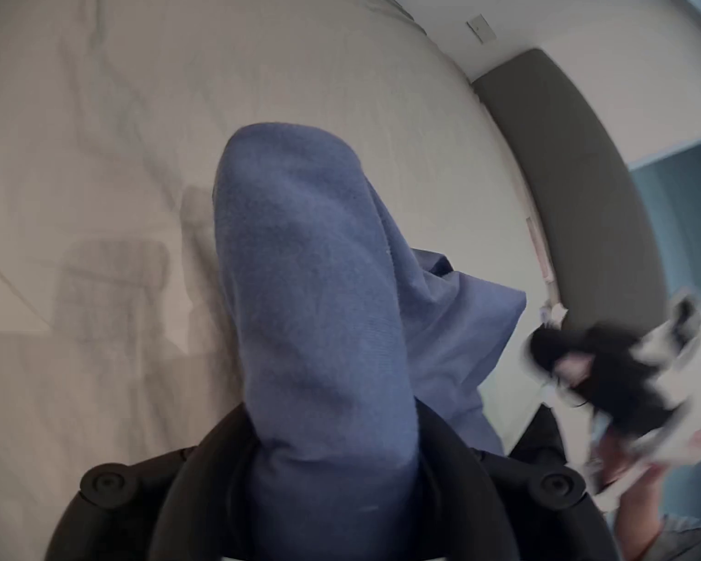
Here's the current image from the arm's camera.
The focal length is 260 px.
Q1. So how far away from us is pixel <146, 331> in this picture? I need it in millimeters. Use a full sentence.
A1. Pixel <146, 331> appears at a camera distance of 78mm.

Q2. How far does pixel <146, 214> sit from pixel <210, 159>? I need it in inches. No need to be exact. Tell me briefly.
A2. Straight-line distance, pixel <210, 159> to pixel <146, 214>: 2in.

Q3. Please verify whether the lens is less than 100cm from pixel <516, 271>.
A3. Yes

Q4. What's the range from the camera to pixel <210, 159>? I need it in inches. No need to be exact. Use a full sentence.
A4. The distance between the lens and pixel <210, 159> is 4in.

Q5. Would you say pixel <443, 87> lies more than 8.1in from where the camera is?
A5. Yes

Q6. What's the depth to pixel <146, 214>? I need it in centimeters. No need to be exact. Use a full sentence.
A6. Pixel <146, 214> lies at roughly 8cm from the camera.

